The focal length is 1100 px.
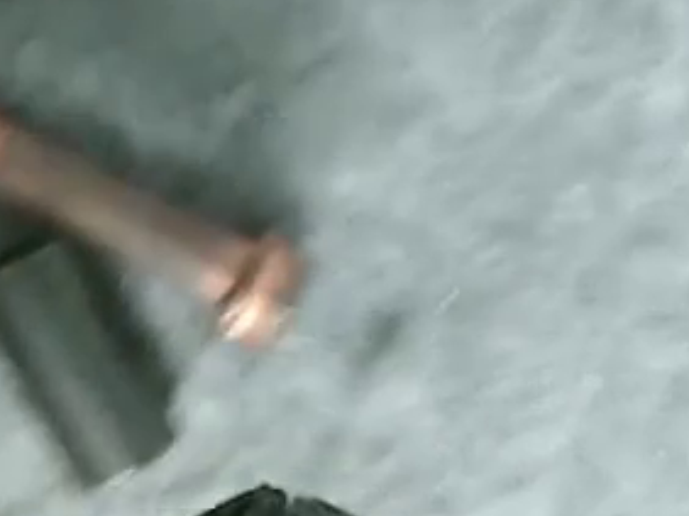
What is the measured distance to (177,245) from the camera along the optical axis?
154 millimetres

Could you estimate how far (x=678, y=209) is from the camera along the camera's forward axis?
17.3 centimetres

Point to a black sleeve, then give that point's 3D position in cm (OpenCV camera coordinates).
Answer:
(76, 365), at (-3.7, 1.5, 15.1)

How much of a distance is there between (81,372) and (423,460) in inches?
2.22

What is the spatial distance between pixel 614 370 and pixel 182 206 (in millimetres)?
73

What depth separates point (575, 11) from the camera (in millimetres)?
167

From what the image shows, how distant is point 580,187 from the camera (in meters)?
0.171

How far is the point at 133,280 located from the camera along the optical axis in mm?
164

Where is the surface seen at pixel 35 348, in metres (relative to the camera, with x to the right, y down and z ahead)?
(-0.042, 0.012, 0.150)

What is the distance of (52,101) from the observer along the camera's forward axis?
15.9 cm

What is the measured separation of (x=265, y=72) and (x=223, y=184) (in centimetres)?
1.7

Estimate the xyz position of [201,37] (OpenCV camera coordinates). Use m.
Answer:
(-0.020, -0.031, 0.160)

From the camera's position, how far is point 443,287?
0.170 meters

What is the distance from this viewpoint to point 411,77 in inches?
6.50
